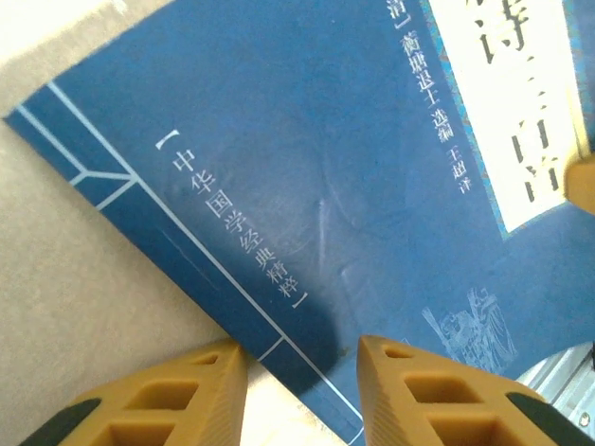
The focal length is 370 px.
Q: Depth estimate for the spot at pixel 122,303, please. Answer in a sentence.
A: The depth is 75 mm.
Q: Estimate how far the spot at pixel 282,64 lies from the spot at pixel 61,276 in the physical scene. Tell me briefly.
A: Straight line: 58 mm.
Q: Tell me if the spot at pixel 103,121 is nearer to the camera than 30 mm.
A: Nope
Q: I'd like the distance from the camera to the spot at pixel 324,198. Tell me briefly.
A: Estimated at 85 mm.
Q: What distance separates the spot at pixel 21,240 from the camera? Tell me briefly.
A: 64 mm.
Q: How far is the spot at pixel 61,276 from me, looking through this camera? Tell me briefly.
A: About 68 mm.
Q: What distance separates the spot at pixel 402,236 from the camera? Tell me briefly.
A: Approximately 100 mm.
